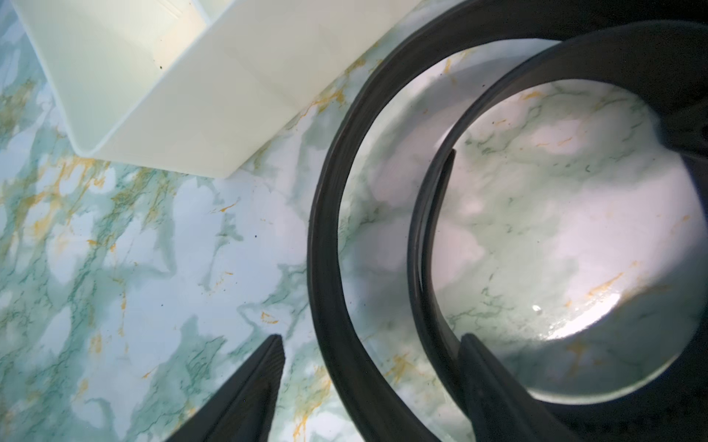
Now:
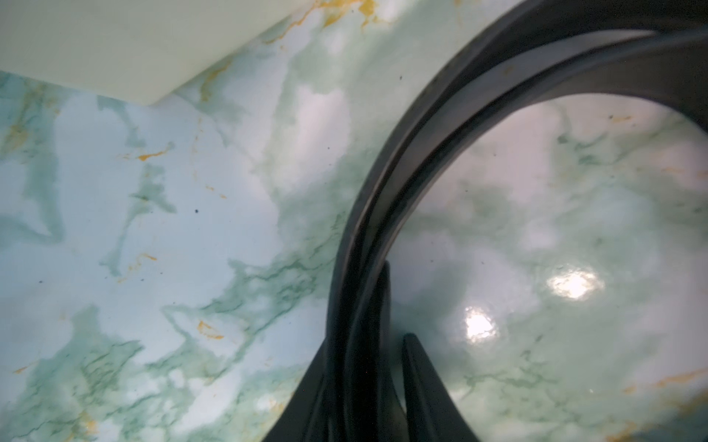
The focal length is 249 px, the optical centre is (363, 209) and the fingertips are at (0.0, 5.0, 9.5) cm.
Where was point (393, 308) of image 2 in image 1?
[384, 274]
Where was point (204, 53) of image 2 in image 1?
[256, 142]
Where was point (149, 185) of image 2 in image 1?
[227, 226]
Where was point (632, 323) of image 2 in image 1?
[552, 252]
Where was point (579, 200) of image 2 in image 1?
[489, 176]
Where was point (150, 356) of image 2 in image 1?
[230, 346]
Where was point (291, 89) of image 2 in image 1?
[304, 151]
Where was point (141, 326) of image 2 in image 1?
[224, 324]
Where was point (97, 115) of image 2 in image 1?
[196, 190]
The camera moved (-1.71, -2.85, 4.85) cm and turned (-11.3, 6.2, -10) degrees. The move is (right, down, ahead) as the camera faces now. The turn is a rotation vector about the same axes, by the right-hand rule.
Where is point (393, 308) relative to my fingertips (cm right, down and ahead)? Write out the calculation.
Same point in image 1: (384, 274)
Lens distortion: small
Without the rotation = (384, 274) rotated by (11.3, -6.2, 10) degrees = (350, 224)
Shift in y = 224 - 308 = -84 px
Pixels from centre = 224 - 209 = 15 px
Depth = (focal length * move down - pixels from centre * move ahead) / shift = (249 * (-2.85) - 15 * 4.85) / (-84) = (-709.65 - 72.75) / (-84) = -782.4 / (-84) = 9.3 cm
Right of the camera ~ 1.1 cm
Down from the camera ~ 3.5 cm
From the fingertips = (right, down, depth) - fingertips = (1.1, 3.5, 9.3) - (0.0, 5.0, 9.5) = (1.1, -1.5, -0.2) cm
Is that point where the fingertips would close? maybe
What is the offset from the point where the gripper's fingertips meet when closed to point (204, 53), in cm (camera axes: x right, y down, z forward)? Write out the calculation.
Same point in image 1: (256, 142)
Lens distortion: small
Without the rotation = (256, 142) rotated by (11.3, -6.2, 10) degrees = (231, 57)
Shift in x = 231 - 204 = 27 px
Pixels from centre = 231 - 363 = -132 px
Depth = (focal length * move right - pixels from centre * move ahead) / shift = (249 * (-1.71) - (-132) * 4.85) / 27 = (-425.79 - (-640.2)) / 27 = 214.41 / 27 = 7.9 cm
Right of the camera ~ -5.1 cm
Down from the camera ~ -4.7 cm
From the fingertips = (right, down, depth) - fingertips = (-5.1, -4.7, 7.9) - (0.0, 5.0, 9.5) = (-5.1, -9.7, -1.6) cm
Is that point where the fingertips would close? no
